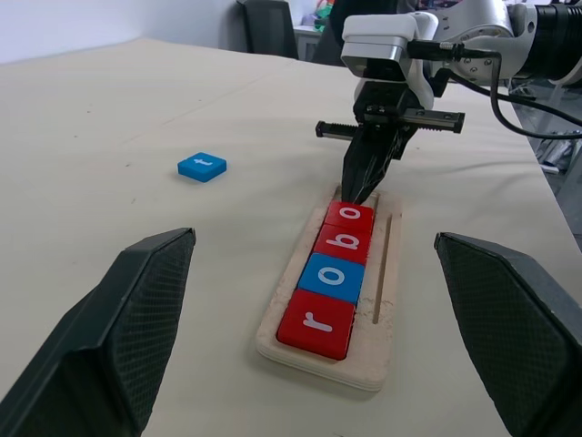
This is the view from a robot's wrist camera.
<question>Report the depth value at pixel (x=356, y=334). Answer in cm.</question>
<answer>About 17.7 cm.</answer>
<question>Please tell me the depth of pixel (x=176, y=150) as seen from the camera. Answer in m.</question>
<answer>About 0.356 m.</answer>
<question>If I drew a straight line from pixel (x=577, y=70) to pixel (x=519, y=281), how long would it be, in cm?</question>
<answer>About 32.7 cm.</answer>
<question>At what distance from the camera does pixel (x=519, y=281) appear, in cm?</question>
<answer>About 6.8 cm.</answer>
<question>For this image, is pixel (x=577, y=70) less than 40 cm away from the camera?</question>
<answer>Yep.</answer>
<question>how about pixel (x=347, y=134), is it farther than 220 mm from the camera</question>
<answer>Yep.</answer>
